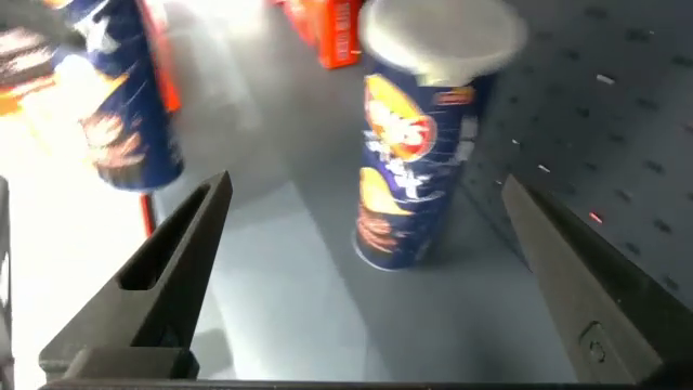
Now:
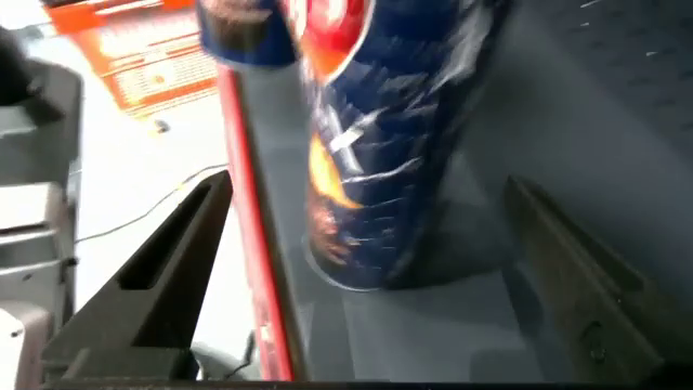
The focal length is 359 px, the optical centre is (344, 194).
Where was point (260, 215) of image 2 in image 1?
hidden
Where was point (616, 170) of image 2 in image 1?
[444, 235]
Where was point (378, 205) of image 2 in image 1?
moved
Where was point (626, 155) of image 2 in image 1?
[452, 222]
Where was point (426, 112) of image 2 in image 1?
moved
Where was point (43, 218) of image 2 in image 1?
out of view
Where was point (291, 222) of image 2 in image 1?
hidden
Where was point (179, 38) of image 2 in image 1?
hidden
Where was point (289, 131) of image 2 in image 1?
hidden
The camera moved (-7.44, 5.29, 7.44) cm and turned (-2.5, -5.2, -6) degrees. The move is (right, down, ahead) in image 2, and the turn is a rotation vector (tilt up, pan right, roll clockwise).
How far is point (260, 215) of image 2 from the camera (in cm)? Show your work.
Match in image 1: hidden, so can't triangulate
Estimated depth ≈ 24.3 cm
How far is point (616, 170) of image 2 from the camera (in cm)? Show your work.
Match in image 1: (444, 235)
Lens distortion: small
Corrected for the turn = (444, 235) rotated by (2.5, 5.2, 6) degrees = (475, 232)
Shift in x = 475 - 616 = -141 px
Pixels from centre = 475 - 344 = 131 px
Depth = (focal length * move right - pixels from centre * move ahead) / shift = (359 * (-7.44) - 131 * 7.44) / (-141) = (-2670.96 - 974.64) / (-141) = -3645.6 / (-141) = 25.9 cm
